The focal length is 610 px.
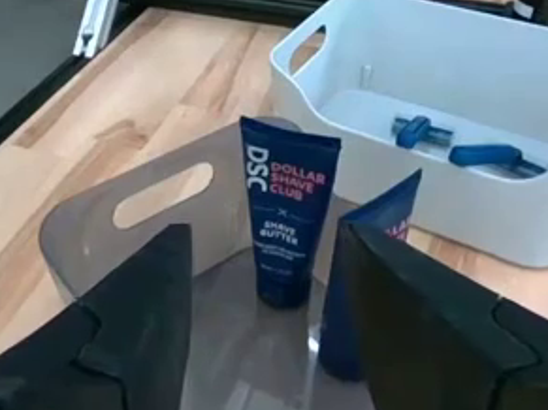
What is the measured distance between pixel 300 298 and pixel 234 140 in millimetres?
86

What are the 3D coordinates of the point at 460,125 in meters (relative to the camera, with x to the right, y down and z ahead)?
(0.130, -0.057, 0.440)

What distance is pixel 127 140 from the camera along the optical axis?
42.4 centimetres

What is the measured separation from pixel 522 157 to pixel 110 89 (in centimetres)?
30.2

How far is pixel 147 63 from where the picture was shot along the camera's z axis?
1.659ft

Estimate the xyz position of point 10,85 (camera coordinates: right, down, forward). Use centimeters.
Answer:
(-90.2, -40.7, 199.5)

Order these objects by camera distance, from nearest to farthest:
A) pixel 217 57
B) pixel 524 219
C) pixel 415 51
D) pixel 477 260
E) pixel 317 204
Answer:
pixel 317 204, pixel 524 219, pixel 477 260, pixel 415 51, pixel 217 57

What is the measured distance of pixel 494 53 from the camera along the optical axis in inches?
16.17

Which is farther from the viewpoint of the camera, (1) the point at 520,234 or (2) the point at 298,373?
(1) the point at 520,234

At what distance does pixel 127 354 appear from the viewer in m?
0.064

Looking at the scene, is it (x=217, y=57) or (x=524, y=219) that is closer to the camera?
(x=524, y=219)

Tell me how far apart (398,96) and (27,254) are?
28.2cm

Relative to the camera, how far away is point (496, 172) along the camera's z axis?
38.0 cm

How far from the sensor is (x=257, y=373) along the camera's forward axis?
0.956ft

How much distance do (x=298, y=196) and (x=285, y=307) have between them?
0.070m

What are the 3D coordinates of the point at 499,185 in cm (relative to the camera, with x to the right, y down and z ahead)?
(11.2, -1.1, 31.6)

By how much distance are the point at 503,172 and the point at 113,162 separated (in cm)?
24.6

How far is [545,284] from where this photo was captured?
34.5cm

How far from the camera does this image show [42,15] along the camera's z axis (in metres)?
2.412

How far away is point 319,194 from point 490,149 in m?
0.148

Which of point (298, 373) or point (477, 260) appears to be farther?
point (477, 260)

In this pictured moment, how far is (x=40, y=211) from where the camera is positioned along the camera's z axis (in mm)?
366

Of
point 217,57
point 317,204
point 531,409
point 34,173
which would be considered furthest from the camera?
point 217,57
